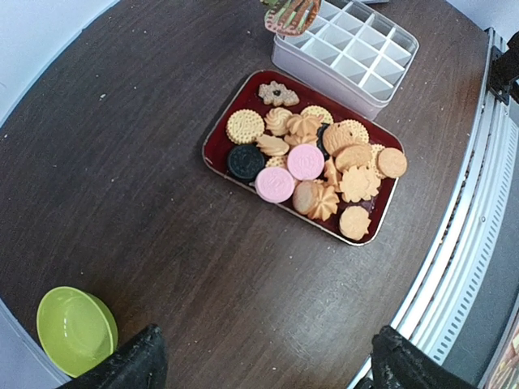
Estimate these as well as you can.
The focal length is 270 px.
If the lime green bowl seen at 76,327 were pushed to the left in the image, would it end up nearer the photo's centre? no
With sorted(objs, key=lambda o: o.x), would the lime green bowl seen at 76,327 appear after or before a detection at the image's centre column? before
